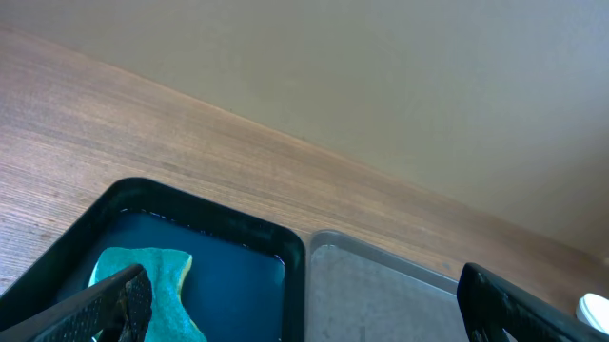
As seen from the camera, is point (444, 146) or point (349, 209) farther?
point (444, 146)

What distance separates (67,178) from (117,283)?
292 mm

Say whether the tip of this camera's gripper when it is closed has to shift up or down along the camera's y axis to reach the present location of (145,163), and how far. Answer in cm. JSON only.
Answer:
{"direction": "up", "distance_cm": 4.3}

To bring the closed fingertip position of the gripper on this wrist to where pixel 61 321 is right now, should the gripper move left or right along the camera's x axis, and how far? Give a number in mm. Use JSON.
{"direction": "left", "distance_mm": 49}

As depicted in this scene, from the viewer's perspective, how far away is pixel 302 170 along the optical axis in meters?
0.53

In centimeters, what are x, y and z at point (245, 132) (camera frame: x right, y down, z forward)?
(-10.5, -7.0, 55.1)

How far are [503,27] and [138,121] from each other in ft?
2.01

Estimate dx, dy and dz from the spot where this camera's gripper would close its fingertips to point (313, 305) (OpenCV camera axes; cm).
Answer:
(1.0, 9.9, 21.0)

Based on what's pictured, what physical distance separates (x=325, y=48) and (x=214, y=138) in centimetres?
24.7

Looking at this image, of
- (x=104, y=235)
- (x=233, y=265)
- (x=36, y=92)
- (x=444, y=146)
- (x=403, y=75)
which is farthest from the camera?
(x=444, y=146)

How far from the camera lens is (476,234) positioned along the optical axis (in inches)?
24.47

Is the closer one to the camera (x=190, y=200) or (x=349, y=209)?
(x=190, y=200)

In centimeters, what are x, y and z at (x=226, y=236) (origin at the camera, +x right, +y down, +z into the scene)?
(-8.0, 6.6, 31.6)

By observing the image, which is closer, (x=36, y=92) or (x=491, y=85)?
(x=36, y=92)

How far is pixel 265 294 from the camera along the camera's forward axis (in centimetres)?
28.8

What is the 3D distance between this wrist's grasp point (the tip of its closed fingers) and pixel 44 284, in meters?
0.20

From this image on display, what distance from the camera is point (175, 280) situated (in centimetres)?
23.0

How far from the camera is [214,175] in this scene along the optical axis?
41.2cm

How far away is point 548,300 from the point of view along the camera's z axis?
525 mm

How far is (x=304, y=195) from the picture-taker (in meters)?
0.47

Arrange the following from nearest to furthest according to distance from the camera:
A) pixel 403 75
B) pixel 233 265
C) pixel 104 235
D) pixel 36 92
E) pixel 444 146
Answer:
1. pixel 104 235
2. pixel 233 265
3. pixel 36 92
4. pixel 403 75
5. pixel 444 146

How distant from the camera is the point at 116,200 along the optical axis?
0.27 metres

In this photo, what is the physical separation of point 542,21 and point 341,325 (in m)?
0.59

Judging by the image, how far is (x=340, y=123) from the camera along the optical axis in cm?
61.5

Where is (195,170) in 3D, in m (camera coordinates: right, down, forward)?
(-0.143, -0.002, 0.403)

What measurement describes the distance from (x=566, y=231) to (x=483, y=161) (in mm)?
367

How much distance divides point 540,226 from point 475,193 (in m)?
0.24
